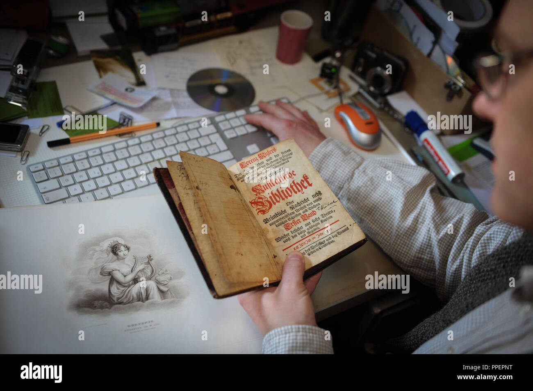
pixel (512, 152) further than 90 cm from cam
No

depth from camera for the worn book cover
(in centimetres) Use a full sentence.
The worn book cover is at a depth of 58.4 cm.

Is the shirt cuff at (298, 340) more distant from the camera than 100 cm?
No

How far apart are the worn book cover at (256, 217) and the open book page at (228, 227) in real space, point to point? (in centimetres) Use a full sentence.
Between the worn book cover at (256, 217) and the open book page at (228, 227), the distance is 5.7 cm.

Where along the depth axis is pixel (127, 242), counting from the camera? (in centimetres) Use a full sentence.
From the viewpoint of this photo, pixel (127, 242) is 59.7 cm away.

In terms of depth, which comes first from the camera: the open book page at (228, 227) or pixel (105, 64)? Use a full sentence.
Of pixel (105, 64) and the open book page at (228, 227), the one nearer the lens is the open book page at (228, 227).

